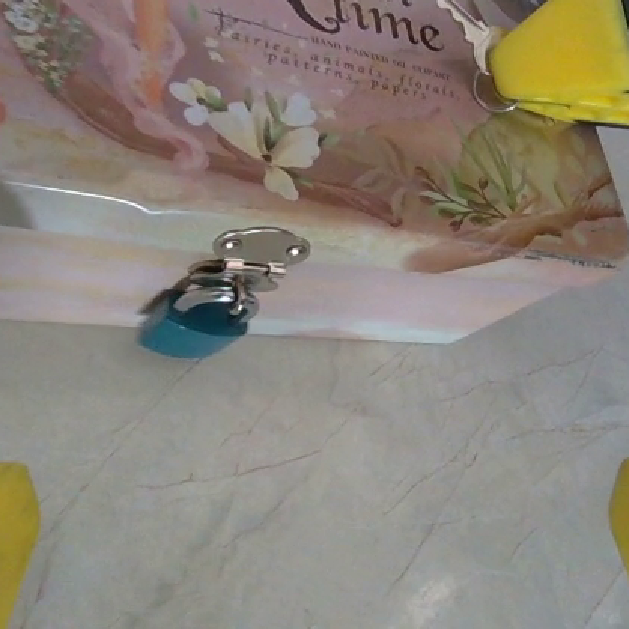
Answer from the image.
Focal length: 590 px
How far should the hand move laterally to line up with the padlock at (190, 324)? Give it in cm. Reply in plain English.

I need to move sideways to line up with the padlock at (190, 324), and the move is 3.5 cm left.

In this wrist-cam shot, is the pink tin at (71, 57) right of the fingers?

No.

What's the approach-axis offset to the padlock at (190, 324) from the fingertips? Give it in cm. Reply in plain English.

The approach depth from the fingertips to the padlock at (190, 324) is about 7.0 cm.

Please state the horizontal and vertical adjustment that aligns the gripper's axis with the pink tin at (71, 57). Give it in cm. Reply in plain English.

The alignment correction needed for the pink tin at (71, 57) in the end effector's frame is 5.2 cm left and 5.8 cm up.

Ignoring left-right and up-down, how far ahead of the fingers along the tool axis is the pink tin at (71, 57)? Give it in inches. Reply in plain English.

Measured along the approach axis, the fingertips are short of the pink tin at (71, 57) by 2.4 in.

